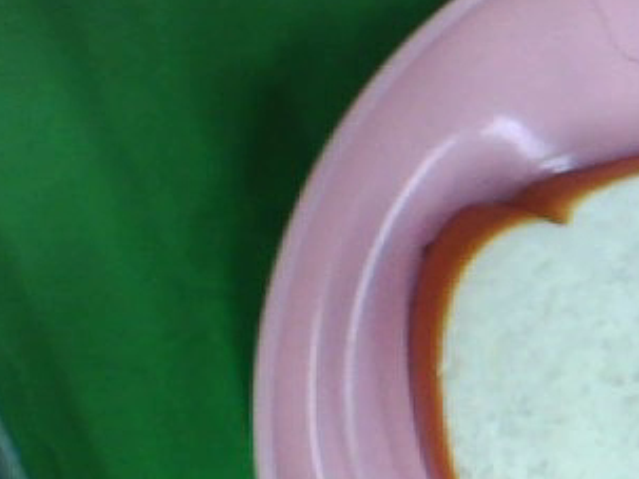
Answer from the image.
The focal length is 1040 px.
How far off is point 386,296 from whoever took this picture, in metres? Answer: 0.23 m
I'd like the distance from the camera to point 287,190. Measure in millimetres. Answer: 228 mm
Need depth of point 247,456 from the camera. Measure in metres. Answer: 0.23 m
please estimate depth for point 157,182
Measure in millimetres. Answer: 223 mm
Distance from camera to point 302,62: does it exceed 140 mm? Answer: yes
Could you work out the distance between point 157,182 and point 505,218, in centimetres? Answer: 7 cm
